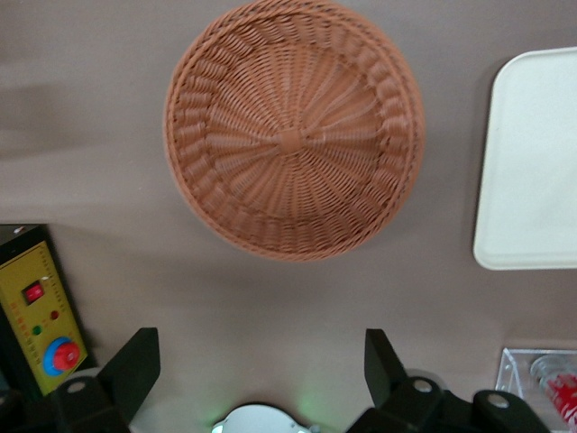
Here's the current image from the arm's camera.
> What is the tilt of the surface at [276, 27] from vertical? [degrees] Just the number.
26
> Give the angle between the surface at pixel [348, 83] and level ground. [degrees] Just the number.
1
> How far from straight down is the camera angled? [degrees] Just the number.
23
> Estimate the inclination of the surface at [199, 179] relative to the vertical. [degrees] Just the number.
31
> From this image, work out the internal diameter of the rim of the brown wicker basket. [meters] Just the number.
0.273
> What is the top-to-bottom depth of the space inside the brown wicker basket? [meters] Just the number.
0.045
